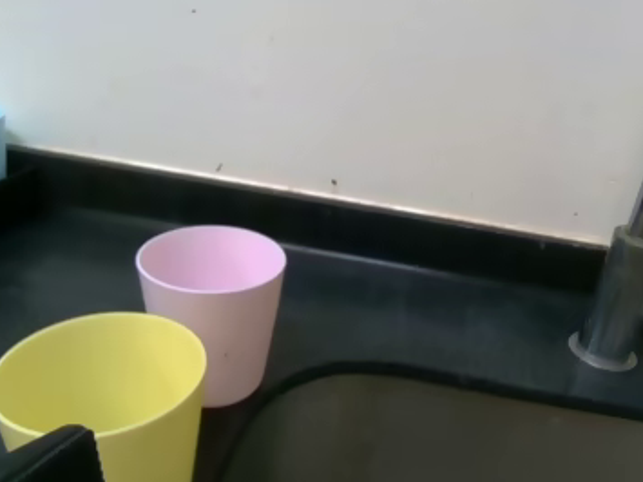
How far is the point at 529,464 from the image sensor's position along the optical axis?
0.307m

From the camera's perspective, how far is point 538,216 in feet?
1.530

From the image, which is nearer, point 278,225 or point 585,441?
point 585,441

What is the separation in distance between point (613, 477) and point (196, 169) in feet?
1.271

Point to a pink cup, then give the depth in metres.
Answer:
[212,308], 0.294 metres

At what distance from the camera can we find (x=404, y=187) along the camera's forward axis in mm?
483

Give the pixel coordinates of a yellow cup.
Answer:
[105,428]

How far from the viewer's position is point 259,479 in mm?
292

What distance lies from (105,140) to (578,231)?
0.401 metres

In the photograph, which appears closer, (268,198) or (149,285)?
(149,285)

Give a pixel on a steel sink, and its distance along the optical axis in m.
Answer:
[537, 473], 0.301 m

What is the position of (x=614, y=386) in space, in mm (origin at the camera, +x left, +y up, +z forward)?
(-187, -93, 356)

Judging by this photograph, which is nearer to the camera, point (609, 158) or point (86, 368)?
point (86, 368)

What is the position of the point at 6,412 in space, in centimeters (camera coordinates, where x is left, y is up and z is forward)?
(11.3, -6.2, 22.5)

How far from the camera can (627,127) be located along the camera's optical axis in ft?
1.391

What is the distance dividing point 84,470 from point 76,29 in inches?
18.42

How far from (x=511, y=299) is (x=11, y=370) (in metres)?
0.337

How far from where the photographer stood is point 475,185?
469 mm

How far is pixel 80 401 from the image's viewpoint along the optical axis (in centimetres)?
27.1

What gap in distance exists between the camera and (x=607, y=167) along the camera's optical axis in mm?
439
